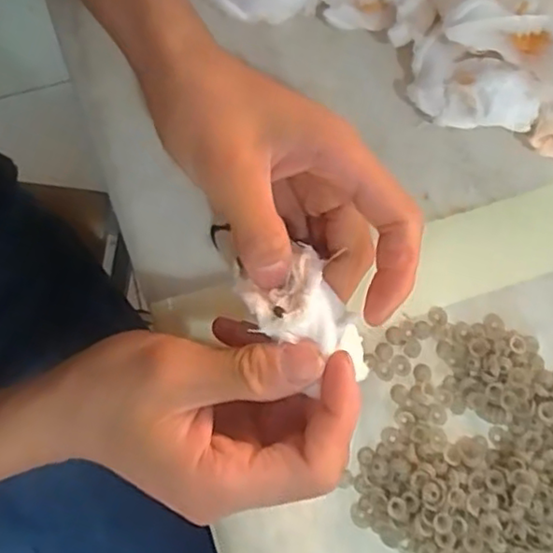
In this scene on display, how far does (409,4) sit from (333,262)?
137mm

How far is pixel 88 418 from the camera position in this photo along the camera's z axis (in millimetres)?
267

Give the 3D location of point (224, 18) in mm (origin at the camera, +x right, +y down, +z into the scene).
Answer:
(-29, -144, 323)

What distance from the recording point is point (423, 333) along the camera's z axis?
0.328m

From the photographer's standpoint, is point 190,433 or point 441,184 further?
point 441,184

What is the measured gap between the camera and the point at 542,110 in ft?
0.997

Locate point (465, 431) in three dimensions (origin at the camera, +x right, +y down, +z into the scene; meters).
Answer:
(0.094, 0.074, 0.326)

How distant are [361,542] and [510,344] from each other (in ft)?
0.396

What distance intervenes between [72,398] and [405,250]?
154 millimetres

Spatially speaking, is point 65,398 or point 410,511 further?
point 410,511

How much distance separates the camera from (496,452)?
0.328 meters

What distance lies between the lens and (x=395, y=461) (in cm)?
32.3

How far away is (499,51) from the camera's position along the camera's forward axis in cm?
28.2

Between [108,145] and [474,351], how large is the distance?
22.1 centimetres

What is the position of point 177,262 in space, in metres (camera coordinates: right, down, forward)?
(-0.052, -0.009, 0.326)

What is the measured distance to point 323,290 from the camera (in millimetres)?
270

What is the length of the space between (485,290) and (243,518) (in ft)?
0.545

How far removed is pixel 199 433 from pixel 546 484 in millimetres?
177

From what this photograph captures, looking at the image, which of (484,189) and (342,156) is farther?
(484,189)

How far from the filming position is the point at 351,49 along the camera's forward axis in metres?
0.331

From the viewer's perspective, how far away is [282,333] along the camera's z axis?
263 mm
